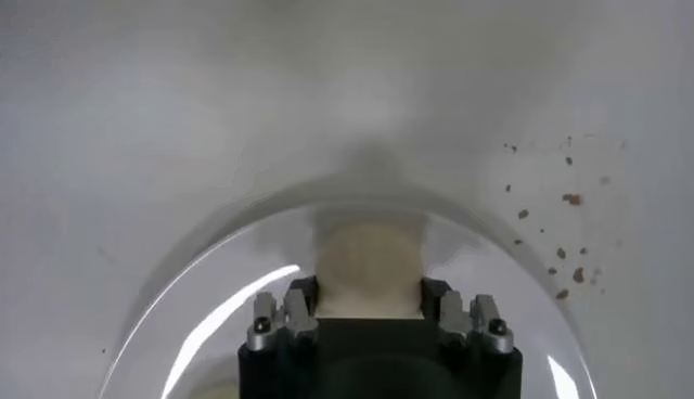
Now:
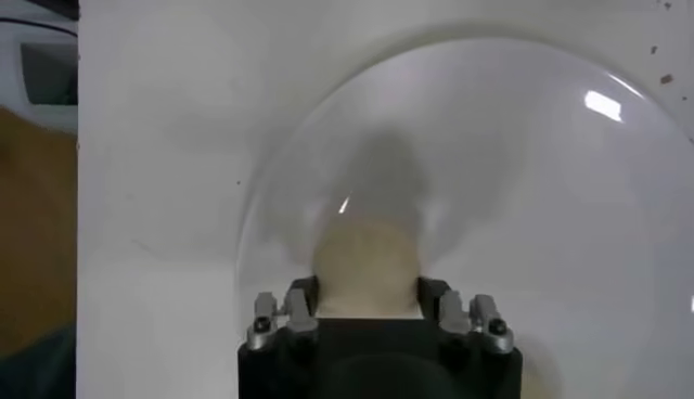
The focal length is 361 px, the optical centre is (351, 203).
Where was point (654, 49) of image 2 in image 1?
[509, 187]
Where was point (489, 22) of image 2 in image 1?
[353, 172]
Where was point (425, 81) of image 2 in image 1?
[286, 241]
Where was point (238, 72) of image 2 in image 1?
[104, 235]
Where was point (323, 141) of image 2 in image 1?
[184, 308]
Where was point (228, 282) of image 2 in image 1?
out of view
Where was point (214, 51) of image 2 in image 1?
[79, 216]
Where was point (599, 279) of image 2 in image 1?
out of view
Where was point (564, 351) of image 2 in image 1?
out of view
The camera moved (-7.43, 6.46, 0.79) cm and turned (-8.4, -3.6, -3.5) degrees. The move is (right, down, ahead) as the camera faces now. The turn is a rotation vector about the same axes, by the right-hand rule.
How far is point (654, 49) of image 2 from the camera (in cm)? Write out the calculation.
In image 1: (509, 187)
Lens distortion: small
Without the rotation = (509, 187) rotated by (8.4, 3.6, 3.5) degrees = (542, 143)
Parallax in x = 542 - 654 = -112 px
Pixels from centre = 542 - 351 = 191 px
Depth = (focal length * move right - pixels from centre * move ahead) / parallax = (361 * (-7.43) - 191 * 0.79) / (-112) = (-2682.23 - 150.89) / (-112) = -2833.12 / (-112) = 25.3 cm
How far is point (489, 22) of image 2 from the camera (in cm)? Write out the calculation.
In image 1: (353, 172)
Lens distortion: small
Without the rotation = (353, 172) rotated by (8.4, 3.6, 3.5) degrees = (380, 118)
Parallax in x = 380 - 489 = -109 px
Pixels from centre = 380 - 351 = 29 px
Depth = (focal length * move right - pixels from centre * move ahead) / parallax = (361 * (-7.43) - 29 * 0.79) / (-109) = (-2682.23 - 22.91) / (-109) = -2705.14 / (-109) = 24.8 cm
